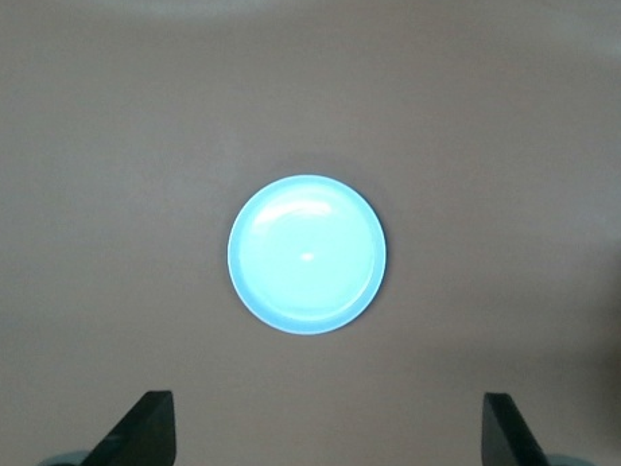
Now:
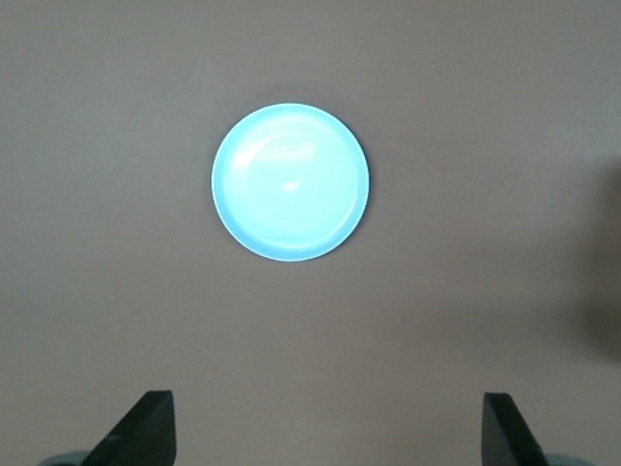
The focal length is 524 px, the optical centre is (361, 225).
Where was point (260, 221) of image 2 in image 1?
[274, 290]
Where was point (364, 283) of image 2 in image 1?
[376, 359]
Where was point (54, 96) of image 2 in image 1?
[80, 158]
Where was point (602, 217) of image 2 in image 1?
out of view
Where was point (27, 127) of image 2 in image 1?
[52, 187]
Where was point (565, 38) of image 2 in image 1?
[586, 120]
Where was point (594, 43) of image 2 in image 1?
[616, 126]
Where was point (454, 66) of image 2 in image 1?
[475, 144]
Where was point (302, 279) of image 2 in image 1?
[313, 352]
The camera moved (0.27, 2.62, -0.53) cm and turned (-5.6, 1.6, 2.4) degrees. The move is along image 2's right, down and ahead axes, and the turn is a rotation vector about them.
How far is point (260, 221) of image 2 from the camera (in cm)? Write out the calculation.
Match in image 1: (274, 290)
Lens distortion: small
Corrected for the turn = (274, 290) rotated by (5.6, -1.6, -2.4) degrees = (261, 243)
Disparity in y = 243 - 221 = 22 px
Pixels from centre = 243 - 225 = 18 px
Depth = (focal length × move down - pixels from centre × move ahead) / disparity = (524 × 2.62 - 18 × (-0.53)) / 22 = (1372.88 - (-9.54)) / 22 = 1382.42 / 22 = 62.8 cm
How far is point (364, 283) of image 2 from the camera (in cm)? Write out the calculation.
Match in image 1: (376, 359)
Lens distortion: small
Corrected for the turn = (376, 359) rotated by (5.6, -1.6, -2.4) degrees = (366, 305)
Disparity in y = 305 - 283 = 22 px
Pixels from centre = 305 - 225 = 80 px
Depth = (focal length × move down - pixels from centre × move ahead) / disparity = (524 × 2.62 - 80 × (-0.53)) / 22 = (1372.88 - (-42.4)) / 22 = 1415.28 / 22 = 64.3 cm
